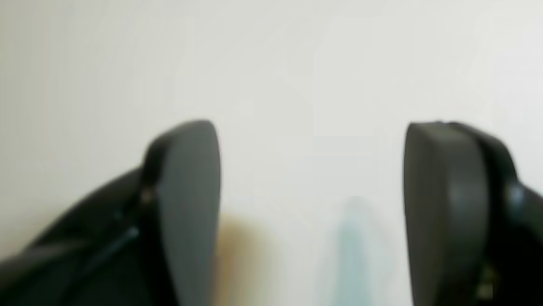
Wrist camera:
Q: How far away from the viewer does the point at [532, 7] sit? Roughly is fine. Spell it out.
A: seventeen centimetres
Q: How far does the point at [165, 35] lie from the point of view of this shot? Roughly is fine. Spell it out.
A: twenty centimetres
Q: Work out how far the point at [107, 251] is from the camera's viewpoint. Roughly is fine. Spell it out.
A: eight centimetres
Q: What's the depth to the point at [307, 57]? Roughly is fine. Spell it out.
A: nineteen centimetres
